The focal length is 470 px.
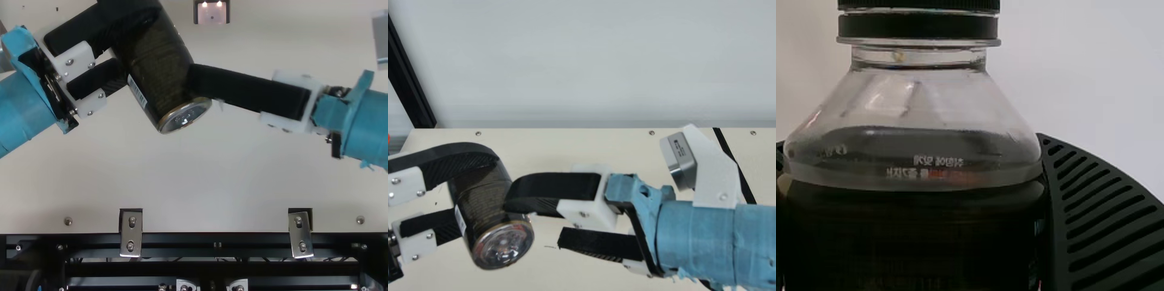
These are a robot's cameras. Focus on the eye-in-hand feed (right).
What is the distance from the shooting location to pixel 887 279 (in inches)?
3.50

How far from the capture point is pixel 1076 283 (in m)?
0.081

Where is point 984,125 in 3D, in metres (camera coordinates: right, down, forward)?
(0.003, -0.004, 0.099)

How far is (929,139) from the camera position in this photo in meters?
0.094

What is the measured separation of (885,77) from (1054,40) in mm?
631

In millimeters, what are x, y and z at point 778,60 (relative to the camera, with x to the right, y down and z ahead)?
(-202, -90, 482)

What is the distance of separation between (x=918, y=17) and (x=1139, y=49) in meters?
0.636

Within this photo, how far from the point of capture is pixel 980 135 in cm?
9.7

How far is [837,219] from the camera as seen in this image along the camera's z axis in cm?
8.7

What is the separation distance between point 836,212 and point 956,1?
4.9 centimetres

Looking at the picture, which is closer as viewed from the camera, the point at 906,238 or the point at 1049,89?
the point at 906,238

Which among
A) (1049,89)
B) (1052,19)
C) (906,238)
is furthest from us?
(1049,89)

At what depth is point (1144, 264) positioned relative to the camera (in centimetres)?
8.3

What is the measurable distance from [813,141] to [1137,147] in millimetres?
831

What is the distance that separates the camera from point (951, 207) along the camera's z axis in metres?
0.089

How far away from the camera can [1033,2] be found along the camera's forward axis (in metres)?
0.652

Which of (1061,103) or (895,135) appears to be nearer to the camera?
(895,135)

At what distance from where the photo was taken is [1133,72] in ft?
2.330

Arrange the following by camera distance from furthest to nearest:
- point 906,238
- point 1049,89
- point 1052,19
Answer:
point 1049,89 > point 1052,19 > point 906,238

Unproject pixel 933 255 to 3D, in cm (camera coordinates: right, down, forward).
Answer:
(-0.7, 2.1, 8.9)

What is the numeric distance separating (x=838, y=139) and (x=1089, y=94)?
714 millimetres

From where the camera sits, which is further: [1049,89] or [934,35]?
[1049,89]
